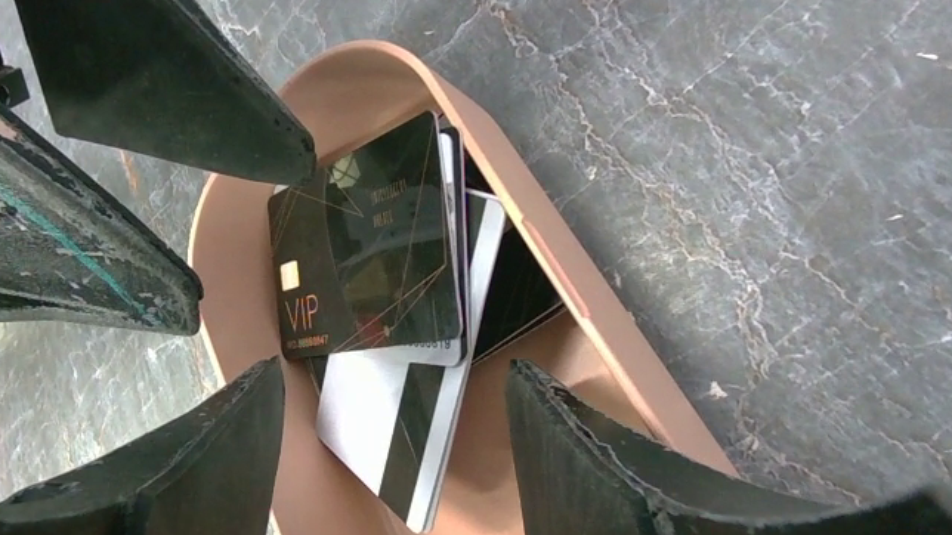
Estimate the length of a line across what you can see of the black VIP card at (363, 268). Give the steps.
True span ≈ 5.4 cm
Endpoints: (348, 154), (374, 346)
Apparent span = sqrt((374 - 348)^2 + (346 - 154)^2) = 194 px
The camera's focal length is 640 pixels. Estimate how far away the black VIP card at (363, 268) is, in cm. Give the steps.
Distance = focal length * true span / apparent span = 640 * 5.4 / 194 = 17.8 cm
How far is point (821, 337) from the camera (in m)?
0.14
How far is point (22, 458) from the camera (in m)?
0.34
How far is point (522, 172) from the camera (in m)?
0.17
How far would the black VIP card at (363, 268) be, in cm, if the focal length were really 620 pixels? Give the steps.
Distance = focal length * true span / apparent span = 620 * 5.4 / 194 = 17.3 cm
